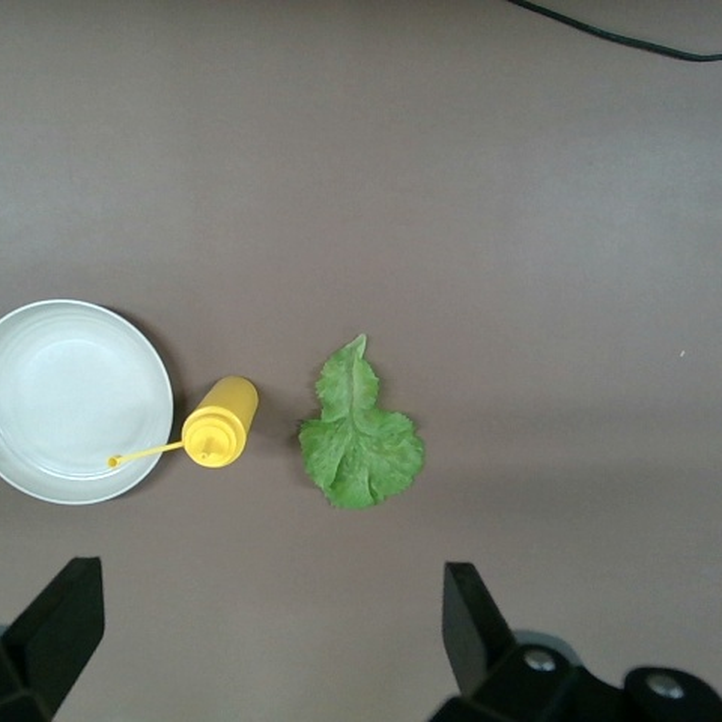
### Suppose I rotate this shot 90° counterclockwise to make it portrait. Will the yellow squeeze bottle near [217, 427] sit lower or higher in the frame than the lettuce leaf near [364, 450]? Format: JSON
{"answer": "lower"}

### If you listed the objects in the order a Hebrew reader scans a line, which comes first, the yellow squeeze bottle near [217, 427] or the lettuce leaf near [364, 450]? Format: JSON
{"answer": "the lettuce leaf"}

